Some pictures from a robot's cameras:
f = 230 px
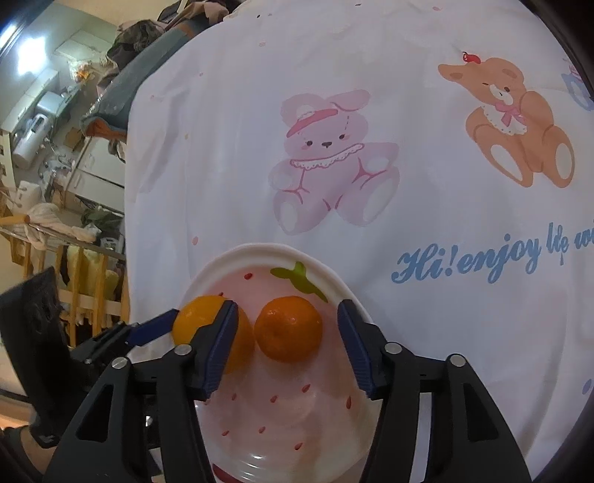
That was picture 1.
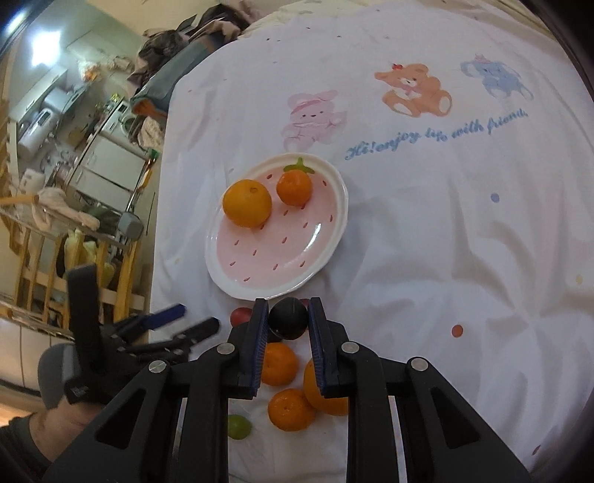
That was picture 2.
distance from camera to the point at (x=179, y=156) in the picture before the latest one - 29.8 cm
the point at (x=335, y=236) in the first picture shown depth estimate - 15.2 cm
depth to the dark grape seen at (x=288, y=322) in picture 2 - 11.1 cm
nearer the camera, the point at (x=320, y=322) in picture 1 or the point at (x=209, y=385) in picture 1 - the point at (x=209, y=385) in picture 1
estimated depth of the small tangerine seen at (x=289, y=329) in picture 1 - 12.6 cm
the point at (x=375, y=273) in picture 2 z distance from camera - 19.7 cm
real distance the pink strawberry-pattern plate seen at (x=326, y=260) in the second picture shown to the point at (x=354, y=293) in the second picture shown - 4.1 cm
